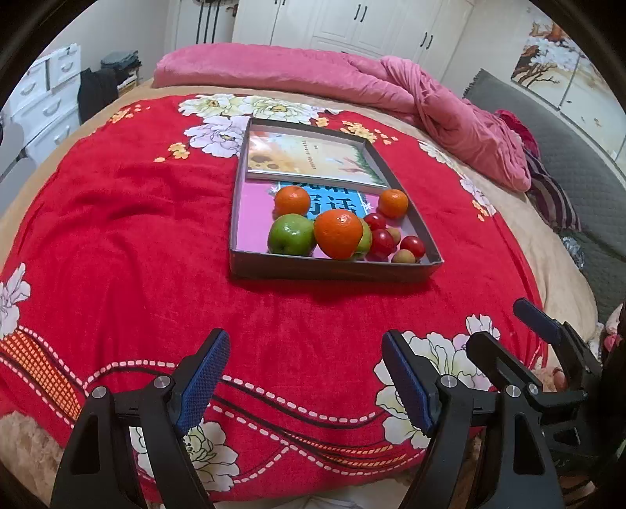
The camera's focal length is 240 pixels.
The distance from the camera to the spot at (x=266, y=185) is 29 cm.
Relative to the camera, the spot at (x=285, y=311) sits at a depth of 20 cm.
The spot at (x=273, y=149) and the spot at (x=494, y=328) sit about 41 cm from each other.
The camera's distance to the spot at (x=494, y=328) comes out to 25 cm.
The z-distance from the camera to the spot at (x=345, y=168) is 35 cm.
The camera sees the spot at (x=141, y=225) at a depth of 22 cm.
